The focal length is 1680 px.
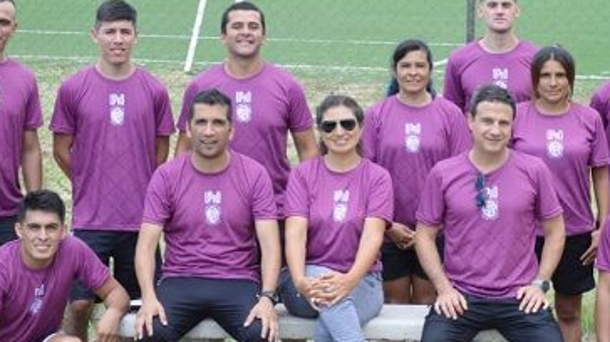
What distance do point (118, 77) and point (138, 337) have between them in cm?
125

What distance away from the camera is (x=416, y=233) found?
6.62 m

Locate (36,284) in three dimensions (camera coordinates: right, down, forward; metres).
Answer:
(-1.02, 0.43, 6.49)

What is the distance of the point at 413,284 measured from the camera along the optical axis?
7.23 metres

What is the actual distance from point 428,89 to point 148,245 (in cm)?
140

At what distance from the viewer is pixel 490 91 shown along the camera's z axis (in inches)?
251

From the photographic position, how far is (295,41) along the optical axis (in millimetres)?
20237

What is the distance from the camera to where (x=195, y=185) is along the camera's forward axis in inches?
257

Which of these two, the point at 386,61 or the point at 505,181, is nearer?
the point at 505,181

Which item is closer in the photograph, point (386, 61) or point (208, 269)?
point (208, 269)

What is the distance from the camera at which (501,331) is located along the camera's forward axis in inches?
252

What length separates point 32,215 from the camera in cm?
639

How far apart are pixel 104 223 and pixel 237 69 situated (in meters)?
0.85

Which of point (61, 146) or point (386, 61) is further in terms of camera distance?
point (386, 61)

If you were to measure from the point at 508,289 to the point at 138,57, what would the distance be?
40.7ft

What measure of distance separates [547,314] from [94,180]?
79.1 inches

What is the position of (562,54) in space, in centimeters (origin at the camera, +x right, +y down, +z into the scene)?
(105, -48, 684)

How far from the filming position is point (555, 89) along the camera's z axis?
6842 mm

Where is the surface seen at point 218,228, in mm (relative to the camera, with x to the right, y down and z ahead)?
(-333, 223, 6531)

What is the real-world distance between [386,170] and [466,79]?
2.58ft

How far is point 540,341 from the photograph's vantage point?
20.6 ft
